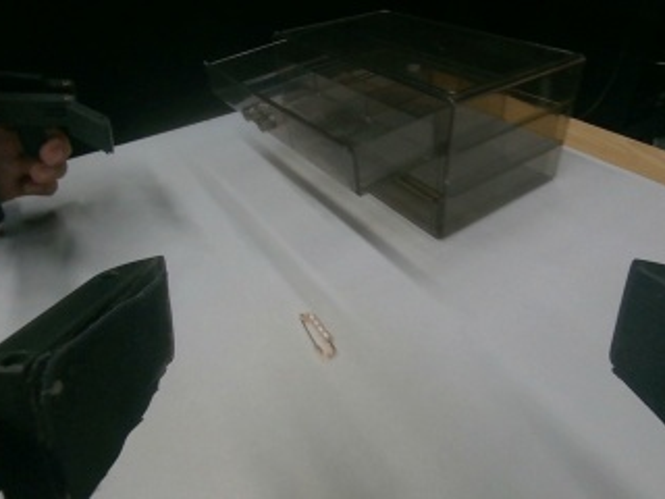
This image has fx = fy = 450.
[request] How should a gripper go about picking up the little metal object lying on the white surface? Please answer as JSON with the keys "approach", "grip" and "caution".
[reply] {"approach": "Come down from above with the jaws on either side of its long, narrow body", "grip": "Pinch it lightly across its narrow width", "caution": "It is thin and lies flat, so keep the jaw tips close to the surface and avoid popping it open"}
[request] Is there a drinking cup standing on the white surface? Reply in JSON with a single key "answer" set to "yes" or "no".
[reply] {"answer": "no"}
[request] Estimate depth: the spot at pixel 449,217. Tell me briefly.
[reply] Somewhere near 32.2 cm.
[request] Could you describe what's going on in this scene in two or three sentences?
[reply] A small gold-toned safety pin with pearl-like beads lies on a white surface, between the dark jaws of a gripper. Behind it sits a smoky transparent box with a drawer pulled open. At the left edge, part of a hand is visible beside another dark device.
